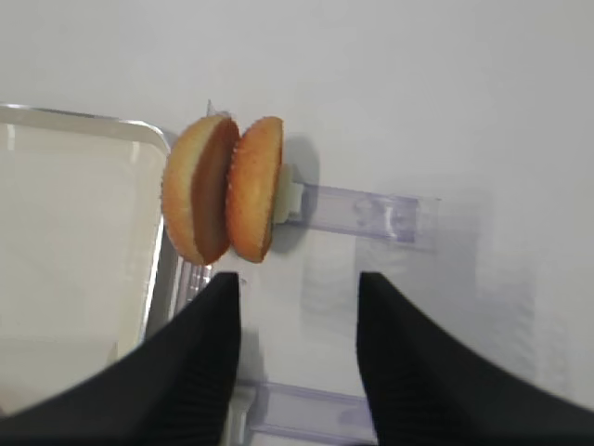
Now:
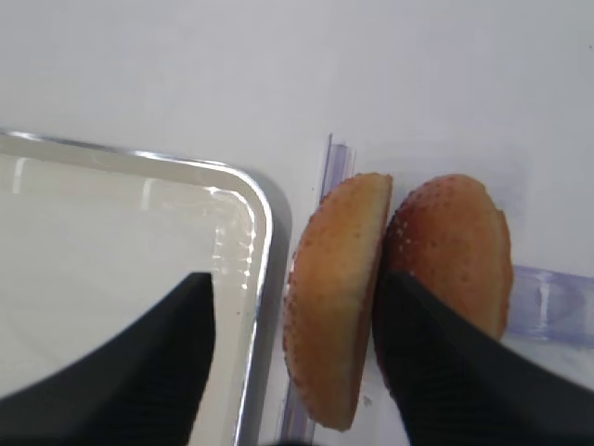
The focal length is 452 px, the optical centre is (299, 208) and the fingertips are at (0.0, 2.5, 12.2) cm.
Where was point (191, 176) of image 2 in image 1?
[124, 132]
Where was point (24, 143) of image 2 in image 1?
[9, 111]
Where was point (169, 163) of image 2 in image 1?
[108, 121]
